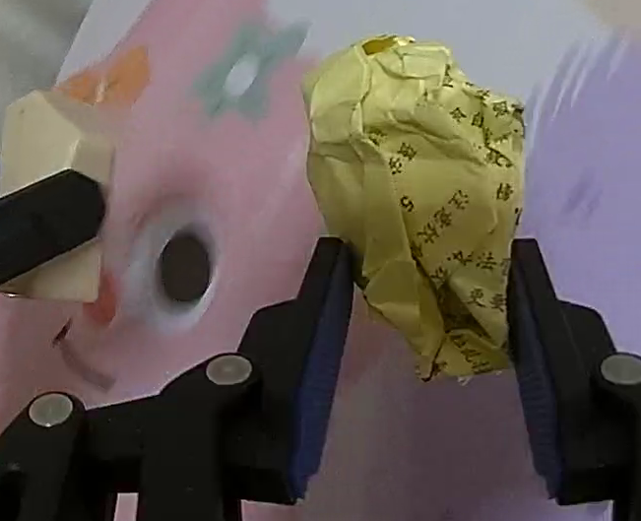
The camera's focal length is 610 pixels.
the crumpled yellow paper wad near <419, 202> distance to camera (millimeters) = 98
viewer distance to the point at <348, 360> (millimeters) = 220
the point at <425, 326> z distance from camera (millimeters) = 108
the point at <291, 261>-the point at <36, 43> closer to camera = point at <291, 261>
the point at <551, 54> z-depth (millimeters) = 200
